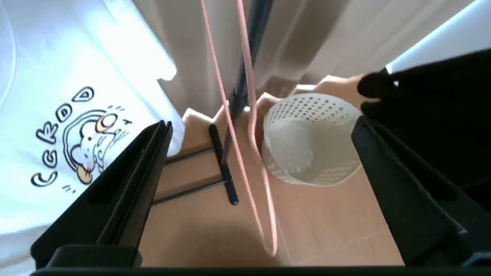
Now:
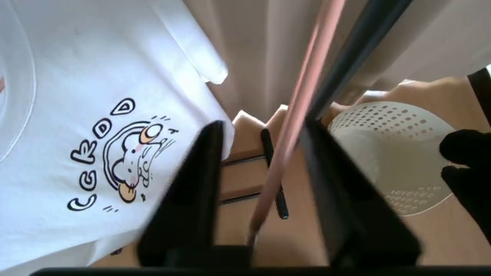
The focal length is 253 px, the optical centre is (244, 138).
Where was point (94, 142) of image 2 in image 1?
[56, 125]
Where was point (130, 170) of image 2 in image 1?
[86, 156]
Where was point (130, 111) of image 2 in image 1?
[89, 99]
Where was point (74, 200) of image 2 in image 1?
[37, 175]
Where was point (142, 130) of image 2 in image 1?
[98, 119]
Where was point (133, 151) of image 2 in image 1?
[89, 138]
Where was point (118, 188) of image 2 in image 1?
[76, 170]
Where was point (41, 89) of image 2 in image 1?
[15, 72]
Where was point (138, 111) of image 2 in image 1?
[96, 100]
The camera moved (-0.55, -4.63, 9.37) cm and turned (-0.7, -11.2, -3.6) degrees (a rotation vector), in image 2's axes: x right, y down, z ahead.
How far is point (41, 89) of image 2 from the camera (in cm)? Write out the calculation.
In image 1: (15, 72)
Lens distortion: small
With the camera's turn undone = (15, 72) rotated by (0.7, 11.2, 3.6) degrees = (96, 67)
Disparity in x = 96 - 41 = 55 px
Pixels from centre = 96 - 244 = -148 px
Depth = (focal length * move right - pixels from centre * move ahead) / disparity = (253 * (-0.55) - (-148) * 9.37) / 55 = (-139.15 - (-1386.76)) / 55 = 1247.61 / 55 = 22.7 cm
